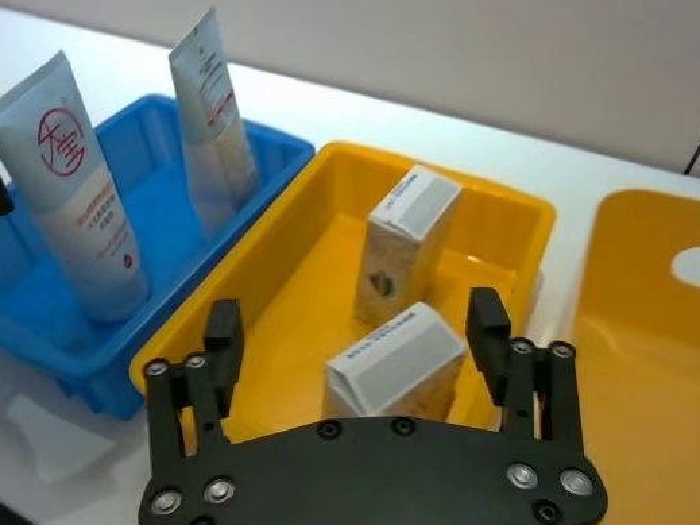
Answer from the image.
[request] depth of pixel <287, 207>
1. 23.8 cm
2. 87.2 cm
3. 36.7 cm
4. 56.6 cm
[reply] 3
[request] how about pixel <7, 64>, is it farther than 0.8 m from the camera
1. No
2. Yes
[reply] 1
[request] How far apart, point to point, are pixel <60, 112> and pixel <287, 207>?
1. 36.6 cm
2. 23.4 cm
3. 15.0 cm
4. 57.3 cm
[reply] 3
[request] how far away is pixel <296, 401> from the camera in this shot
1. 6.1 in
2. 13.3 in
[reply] 2
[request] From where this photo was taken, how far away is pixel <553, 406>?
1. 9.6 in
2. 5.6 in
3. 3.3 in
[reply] 2
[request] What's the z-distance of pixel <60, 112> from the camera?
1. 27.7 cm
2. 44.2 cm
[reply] 1
